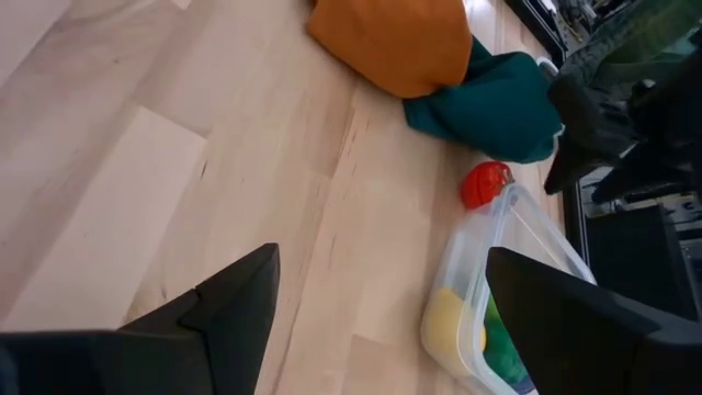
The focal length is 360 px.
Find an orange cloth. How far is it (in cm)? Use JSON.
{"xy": [400, 38], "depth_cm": 29.2}
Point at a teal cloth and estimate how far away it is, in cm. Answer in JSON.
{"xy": [496, 114], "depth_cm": 35.1}
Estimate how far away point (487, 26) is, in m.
0.54
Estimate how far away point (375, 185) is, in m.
0.30
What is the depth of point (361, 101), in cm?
32.1
